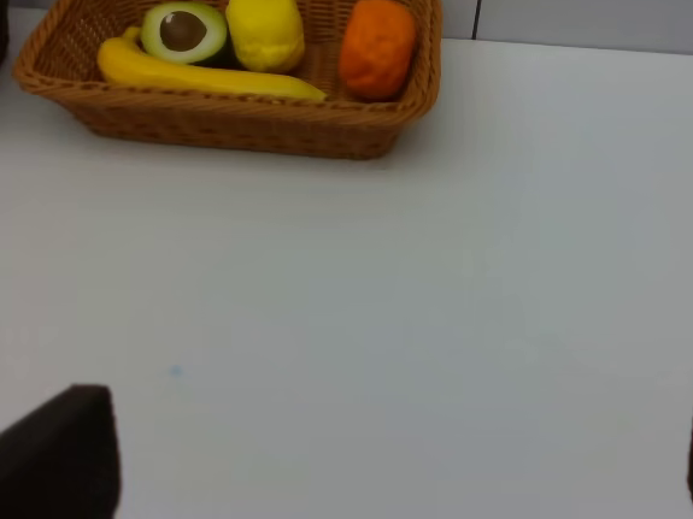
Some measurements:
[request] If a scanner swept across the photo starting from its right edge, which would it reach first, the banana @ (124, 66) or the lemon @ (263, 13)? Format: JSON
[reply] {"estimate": "the lemon"}
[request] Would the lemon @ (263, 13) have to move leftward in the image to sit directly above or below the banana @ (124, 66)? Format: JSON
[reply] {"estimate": "yes"}
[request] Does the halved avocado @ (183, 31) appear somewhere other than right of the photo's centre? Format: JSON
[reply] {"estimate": "yes"}
